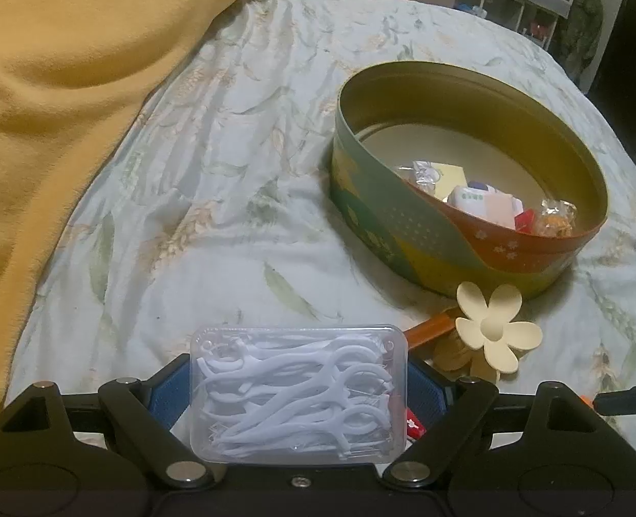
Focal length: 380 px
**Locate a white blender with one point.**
This photo doesn't show any white blender.

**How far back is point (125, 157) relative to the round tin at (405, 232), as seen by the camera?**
Approximately 73 mm.

